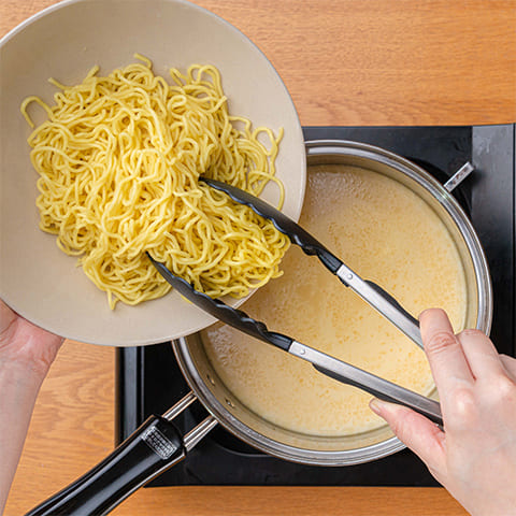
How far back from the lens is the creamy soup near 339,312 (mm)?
534 millimeters.
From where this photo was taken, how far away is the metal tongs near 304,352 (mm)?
427 millimeters.
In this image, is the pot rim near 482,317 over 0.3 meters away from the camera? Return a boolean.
true
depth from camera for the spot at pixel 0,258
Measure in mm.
441 millimeters from the camera.
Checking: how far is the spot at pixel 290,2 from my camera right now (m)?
0.585 meters or so.
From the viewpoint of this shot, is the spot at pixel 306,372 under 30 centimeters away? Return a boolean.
false
